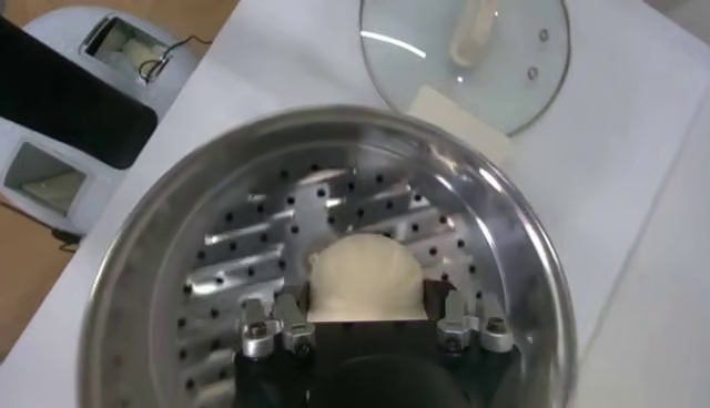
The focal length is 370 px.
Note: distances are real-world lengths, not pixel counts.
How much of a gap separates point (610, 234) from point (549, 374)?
0.337 m

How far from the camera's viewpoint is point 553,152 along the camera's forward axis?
0.481 m

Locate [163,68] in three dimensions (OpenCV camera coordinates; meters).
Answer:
(-0.504, -0.370, 0.941)

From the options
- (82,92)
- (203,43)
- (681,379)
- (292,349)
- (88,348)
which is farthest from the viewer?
(203,43)

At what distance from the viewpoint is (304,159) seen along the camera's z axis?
0.292 metres

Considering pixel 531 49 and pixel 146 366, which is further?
pixel 531 49

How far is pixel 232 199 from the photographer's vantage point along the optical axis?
283 mm

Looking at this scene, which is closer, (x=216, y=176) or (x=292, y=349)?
(x=292, y=349)

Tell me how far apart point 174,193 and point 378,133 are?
14.0 cm

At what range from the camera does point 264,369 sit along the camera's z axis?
5.35 inches

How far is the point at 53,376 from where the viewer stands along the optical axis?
0.397 m

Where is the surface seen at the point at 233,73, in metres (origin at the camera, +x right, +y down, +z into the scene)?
(-0.149, -0.164, 0.437)

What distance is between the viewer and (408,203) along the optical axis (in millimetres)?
302

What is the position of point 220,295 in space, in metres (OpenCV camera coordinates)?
(-0.106, 0.066, 0.282)

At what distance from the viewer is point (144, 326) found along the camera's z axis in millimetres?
256

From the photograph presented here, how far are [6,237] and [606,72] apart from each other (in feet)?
5.130

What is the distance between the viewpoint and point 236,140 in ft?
0.819

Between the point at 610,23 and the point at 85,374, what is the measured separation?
68.4cm

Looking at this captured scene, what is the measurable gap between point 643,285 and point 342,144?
46.2 cm

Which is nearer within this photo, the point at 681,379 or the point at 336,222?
the point at 336,222

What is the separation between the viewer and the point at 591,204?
482 millimetres

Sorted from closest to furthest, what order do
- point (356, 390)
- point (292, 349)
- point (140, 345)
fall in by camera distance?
1. point (356, 390)
2. point (292, 349)
3. point (140, 345)

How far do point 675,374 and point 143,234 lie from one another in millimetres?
633
